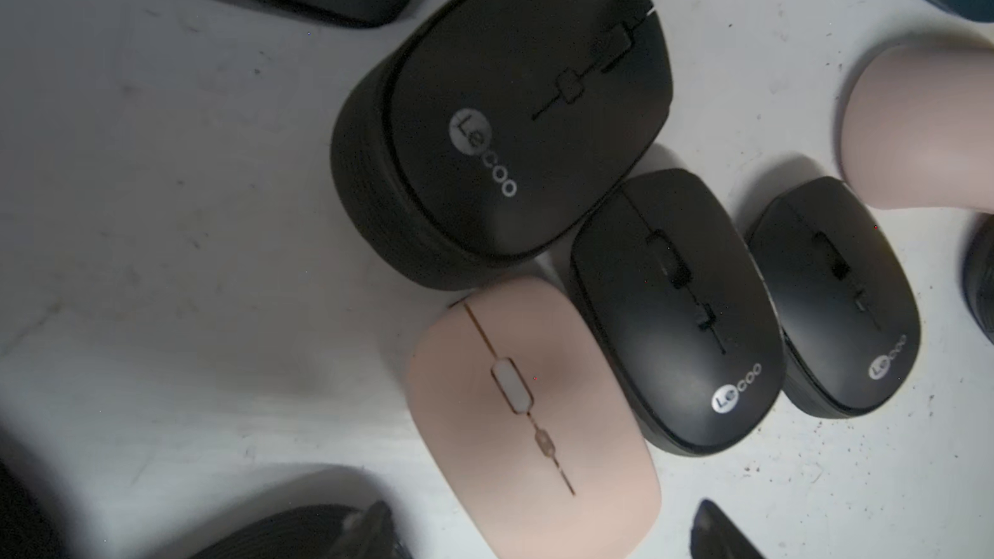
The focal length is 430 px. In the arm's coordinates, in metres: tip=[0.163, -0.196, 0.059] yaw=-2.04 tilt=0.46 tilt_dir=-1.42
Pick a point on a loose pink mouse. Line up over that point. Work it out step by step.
Loose pink mouse: pixel (527, 434)
Where the gripper would land: (505, 456)
Gap right in the image ≈ 0.006 m
Gap up in the image ≈ 0.005 m
Image right, in the arm's axes = (cos(yaw), sin(yaw)) = (cos(-2.04), sin(-2.04)) = (-0.452, -0.892)
Image up, in the arm's axes = (-sin(yaw), cos(yaw)) = (0.892, -0.452)
Move = gap right × image right + gap up × image up = 0.006 × (-0.452, -0.892) + 0.005 × (0.892, -0.452) = (0.002, -0.008) m
New position = tip + move = (0.163, -0.196) + (0.002, -0.008) = (0.165, -0.204) m
Distance to move = √(0.002² + (-0.008)²) = 0.008 m
Lined up before moving (within 0.02 m)? 0.008 < 0.02, so yes
